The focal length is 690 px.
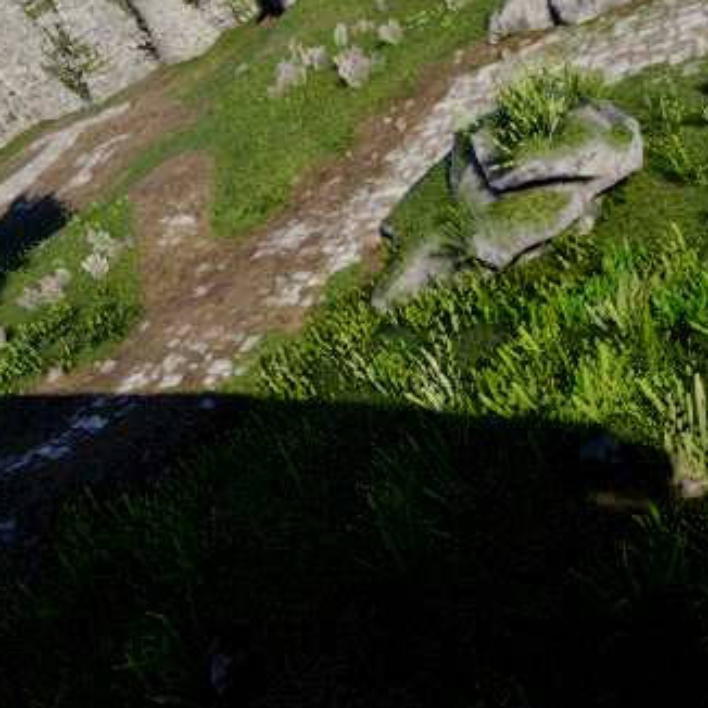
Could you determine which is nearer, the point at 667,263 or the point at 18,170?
the point at 667,263

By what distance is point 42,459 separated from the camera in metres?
10.3

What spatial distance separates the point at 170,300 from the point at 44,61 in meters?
31.5

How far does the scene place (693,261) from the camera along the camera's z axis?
657cm

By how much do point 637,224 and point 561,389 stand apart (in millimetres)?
3468

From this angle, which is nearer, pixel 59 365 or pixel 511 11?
pixel 59 365

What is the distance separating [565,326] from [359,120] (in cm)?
992

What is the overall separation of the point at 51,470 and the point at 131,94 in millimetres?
25989

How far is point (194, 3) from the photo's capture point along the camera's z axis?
29700mm

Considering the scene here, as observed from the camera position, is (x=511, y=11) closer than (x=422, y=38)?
Yes

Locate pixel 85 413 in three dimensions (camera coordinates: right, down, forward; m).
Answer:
(-4.25, 0.88, 11.19)

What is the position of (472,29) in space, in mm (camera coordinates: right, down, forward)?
(2805, -7673, 15440)

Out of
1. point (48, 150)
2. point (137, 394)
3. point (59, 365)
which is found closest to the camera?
point (137, 394)

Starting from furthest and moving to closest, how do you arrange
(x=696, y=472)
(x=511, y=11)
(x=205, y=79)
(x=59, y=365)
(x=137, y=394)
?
(x=205, y=79) → (x=511, y=11) → (x=59, y=365) → (x=137, y=394) → (x=696, y=472)

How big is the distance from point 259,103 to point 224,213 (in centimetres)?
465

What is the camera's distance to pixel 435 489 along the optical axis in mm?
5489

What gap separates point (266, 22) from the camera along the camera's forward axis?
89.9 feet

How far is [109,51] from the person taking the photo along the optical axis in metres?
34.2

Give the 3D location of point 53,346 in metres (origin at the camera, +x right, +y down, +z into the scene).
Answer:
(-5.99, -0.22, 13.83)

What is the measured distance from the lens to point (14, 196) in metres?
29.1

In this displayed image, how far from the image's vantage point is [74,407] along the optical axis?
11.6m

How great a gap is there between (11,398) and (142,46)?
26.4 m

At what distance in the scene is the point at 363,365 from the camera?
786 cm
